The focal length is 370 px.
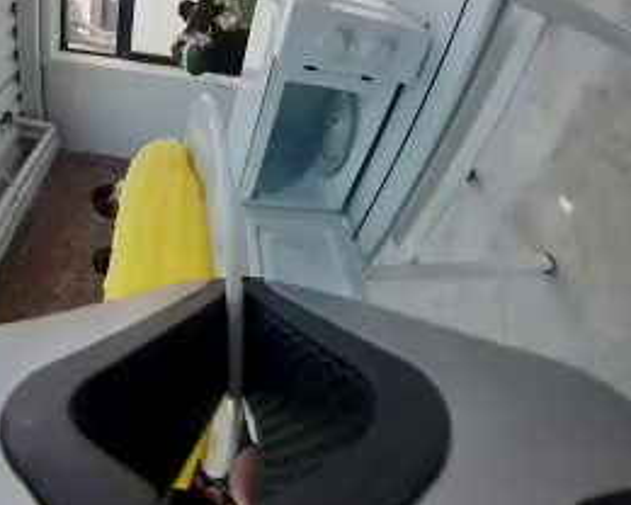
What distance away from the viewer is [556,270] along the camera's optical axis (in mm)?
1193

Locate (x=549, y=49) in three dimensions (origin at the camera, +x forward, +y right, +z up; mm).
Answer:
(1064, 844, 612)

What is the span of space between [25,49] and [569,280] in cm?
426.4

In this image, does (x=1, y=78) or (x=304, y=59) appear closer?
(x=304, y=59)

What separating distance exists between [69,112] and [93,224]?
1309mm

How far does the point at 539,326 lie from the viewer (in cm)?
125.8

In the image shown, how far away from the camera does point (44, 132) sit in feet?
10.300

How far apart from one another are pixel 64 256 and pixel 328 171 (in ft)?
10.081

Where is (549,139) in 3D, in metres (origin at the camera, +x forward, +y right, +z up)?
(1.151, 0.808, 0.319)

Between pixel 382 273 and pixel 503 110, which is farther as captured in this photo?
pixel 382 273

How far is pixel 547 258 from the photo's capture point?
1.200 meters

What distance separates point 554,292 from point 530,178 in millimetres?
388

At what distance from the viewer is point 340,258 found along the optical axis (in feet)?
2.481

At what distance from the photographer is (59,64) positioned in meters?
2.761

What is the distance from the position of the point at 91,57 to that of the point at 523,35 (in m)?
3.865

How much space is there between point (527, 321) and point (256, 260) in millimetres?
1066

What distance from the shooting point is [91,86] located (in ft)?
9.934

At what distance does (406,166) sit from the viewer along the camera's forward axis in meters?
0.651

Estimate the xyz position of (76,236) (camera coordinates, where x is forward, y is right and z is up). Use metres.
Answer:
(3.066, -2.188, 0.010)

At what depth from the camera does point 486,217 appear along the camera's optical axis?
1450mm

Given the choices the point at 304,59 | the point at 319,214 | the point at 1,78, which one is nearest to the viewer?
the point at 304,59

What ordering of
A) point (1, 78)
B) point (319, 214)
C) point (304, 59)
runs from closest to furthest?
point (304, 59) < point (319, 214) < point (1, 78)

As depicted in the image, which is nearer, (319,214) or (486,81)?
(486,81)
